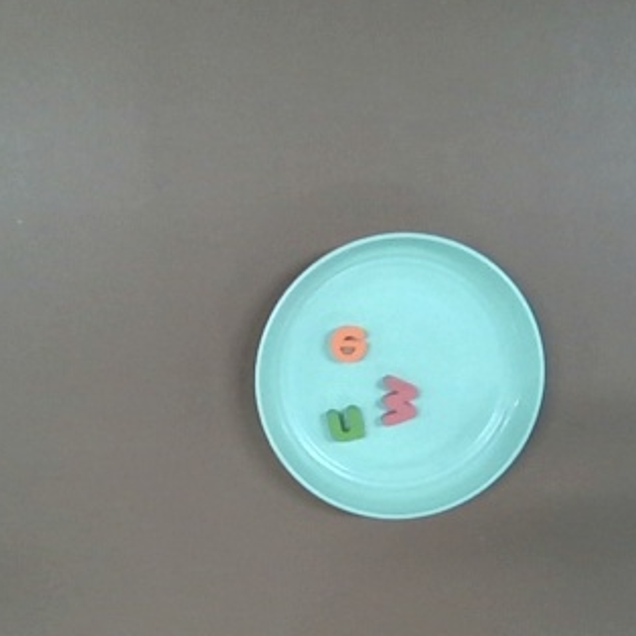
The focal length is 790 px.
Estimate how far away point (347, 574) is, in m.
0.596
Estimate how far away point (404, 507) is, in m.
0.566
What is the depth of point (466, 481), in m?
0.563
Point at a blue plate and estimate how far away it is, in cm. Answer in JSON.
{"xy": [418, 308], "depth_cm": 54.6}
